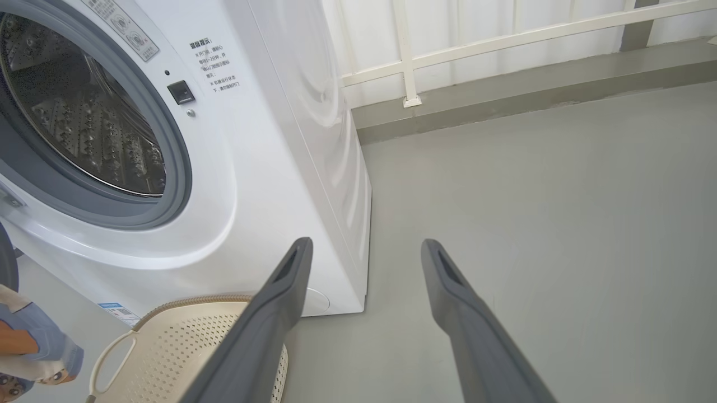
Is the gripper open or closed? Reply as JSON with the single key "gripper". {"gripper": "open"}
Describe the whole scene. A white front-loading washing machine with its round opening in view stands on a plain grey floor, with a pale perforated basket in front of it. Two dark grey gripper fingers reach in from the bottom edge, and a white railing runs along the top. Part of a patterned object can be seen at the lower left edge.
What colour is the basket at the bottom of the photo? Cream or beige
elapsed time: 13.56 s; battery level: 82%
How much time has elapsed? 13.56 s
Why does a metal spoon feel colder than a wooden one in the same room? Metal conducts heat away from your hand faster than wood does.
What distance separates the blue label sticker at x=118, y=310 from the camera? roughly 58.2 centimetres
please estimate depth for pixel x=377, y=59 roughly 103.0 centimetres
